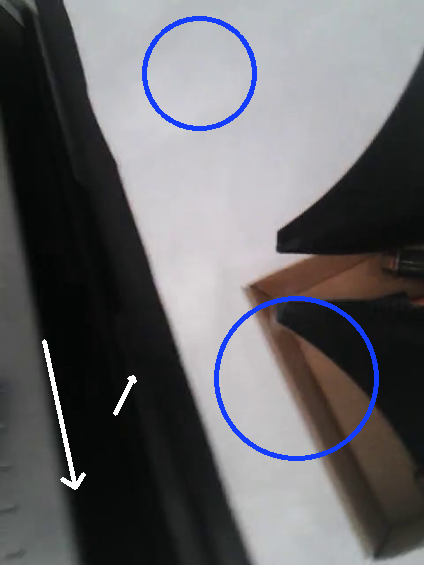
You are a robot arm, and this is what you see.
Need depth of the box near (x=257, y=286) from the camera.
approximately 26.1 cm
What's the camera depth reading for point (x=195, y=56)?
approximately 38.7 cm
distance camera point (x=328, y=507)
approximately 25.1 cm
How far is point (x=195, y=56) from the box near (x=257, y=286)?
approximately 24.0 cm
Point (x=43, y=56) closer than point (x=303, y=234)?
no
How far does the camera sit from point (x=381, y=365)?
approximately 7.0 cm
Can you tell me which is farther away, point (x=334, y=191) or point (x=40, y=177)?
point (x=40, y=177)
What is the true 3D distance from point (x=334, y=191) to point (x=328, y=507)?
approximately 22.6 cm
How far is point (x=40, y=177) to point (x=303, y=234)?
approximately 33.1 cm
